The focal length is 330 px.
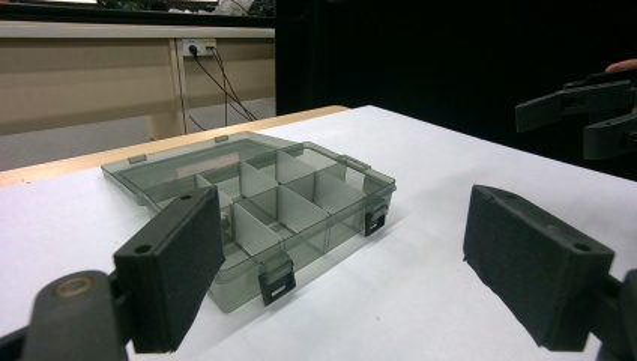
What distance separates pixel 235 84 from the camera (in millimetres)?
1212

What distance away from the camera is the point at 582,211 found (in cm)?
39.2

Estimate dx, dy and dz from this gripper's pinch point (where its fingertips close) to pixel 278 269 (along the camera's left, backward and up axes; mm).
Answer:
(37, -109, -53)

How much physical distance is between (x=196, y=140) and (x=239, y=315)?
38.9 cm

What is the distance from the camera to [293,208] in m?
0.29

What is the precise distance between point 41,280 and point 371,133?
48.9cm

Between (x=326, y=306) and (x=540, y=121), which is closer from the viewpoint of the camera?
(x=326, y=306)

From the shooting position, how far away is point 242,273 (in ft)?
0.69

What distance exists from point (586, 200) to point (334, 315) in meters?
0.39

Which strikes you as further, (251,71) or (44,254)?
(251,71)

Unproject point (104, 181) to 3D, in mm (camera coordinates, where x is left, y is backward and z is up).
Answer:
(238, -359, 0)

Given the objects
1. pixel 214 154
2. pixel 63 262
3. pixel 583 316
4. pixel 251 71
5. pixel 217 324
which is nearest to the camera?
pixel 583 316

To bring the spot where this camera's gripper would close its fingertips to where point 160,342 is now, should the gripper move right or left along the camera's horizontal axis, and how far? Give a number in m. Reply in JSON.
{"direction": "left", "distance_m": 0.042}

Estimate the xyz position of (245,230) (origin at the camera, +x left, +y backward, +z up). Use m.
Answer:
(0.059, -0.264, -0.040)

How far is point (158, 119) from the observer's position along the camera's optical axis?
1.05m

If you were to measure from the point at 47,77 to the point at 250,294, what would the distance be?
93.1 centimetres

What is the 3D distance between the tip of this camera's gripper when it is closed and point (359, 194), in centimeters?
18.7

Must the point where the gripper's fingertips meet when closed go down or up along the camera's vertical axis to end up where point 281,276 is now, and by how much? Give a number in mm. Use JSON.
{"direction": "down", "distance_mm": 58}

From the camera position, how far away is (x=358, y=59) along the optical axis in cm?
113.2

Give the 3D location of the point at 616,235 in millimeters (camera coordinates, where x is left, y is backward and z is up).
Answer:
(-320, -347, -58)

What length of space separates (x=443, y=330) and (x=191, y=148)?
366 mm

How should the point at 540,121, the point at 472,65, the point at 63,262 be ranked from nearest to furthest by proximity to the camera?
the point at 63,262 < the point at 540,121 < the point at 472,65

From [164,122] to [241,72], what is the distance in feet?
1.10

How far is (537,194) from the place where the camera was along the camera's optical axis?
42.1 centimetres

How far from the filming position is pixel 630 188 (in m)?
0.46

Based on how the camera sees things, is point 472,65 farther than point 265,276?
Yes

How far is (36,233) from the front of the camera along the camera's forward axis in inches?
10.89
